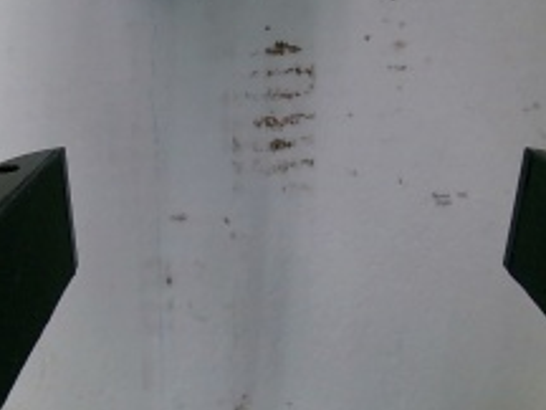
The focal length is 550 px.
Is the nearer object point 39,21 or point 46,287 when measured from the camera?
point 46,287

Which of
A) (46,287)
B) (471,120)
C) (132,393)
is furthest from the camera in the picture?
(132,393)

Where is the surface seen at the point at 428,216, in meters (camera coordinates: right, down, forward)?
(0.073, 0.005, 0.265)

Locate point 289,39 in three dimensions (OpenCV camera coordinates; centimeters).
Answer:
(0.7, -7.8, 25.5)

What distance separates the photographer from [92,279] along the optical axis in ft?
0.902

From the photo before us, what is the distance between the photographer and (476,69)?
0.254 meters

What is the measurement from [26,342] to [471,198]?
22.1cm

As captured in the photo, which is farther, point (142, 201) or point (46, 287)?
point (142, 201)

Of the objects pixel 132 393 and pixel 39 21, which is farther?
pixel 132 393

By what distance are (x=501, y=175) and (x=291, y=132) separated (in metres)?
0.100

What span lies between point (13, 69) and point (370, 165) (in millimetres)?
181

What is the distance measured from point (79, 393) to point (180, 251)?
0.304 ft

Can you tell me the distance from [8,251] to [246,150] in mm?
188

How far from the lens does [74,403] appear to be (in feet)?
0.935

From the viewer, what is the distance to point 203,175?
26.6 centimetres

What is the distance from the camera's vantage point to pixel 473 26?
0.252 metres

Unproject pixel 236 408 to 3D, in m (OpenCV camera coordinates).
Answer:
(-0.019, 0.102, 0.282)

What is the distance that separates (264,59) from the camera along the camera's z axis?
25.7 centimetres

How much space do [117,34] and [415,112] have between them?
0.147m

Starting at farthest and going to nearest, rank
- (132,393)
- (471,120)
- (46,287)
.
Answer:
1. (132,393)
2. (471,120)
3. (46,287)

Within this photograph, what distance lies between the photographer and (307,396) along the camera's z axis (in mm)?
280

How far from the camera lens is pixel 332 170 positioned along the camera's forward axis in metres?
0.263

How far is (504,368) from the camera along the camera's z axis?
27.4cm
